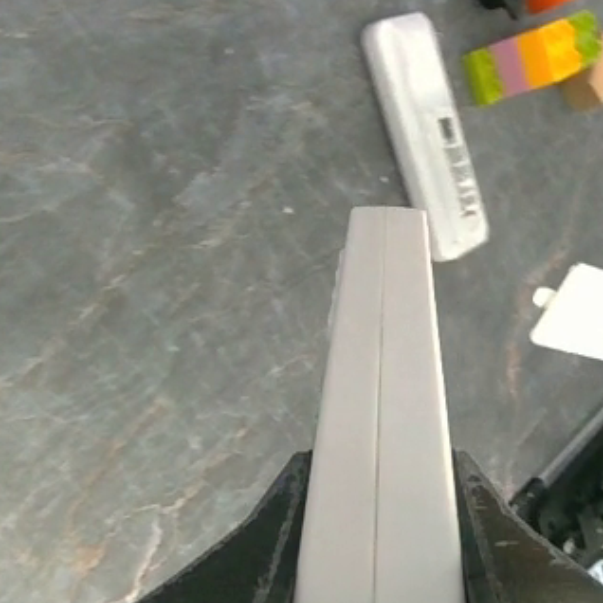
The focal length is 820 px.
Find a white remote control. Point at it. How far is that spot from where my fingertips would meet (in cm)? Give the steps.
Where the fingertips would meet: at (383, 467), depth ≈ 14.9 cm
White remote control: at (401, 38), depth ≈ 42.8 cm
Ahead = object depth − fingertip depth = 42.8 − 14.9 = 27.9 cm
Right of the fingertips ≈ 0.5 cm
Down from the fingertips ≈ -18.9 cm
Distance = √(ahead² + right² + down²) = √(27.9² + 0.5² + (-18.9)²) = 33.7 cm
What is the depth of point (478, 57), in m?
0.492
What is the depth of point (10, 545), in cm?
29.4
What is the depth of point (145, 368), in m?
0.336
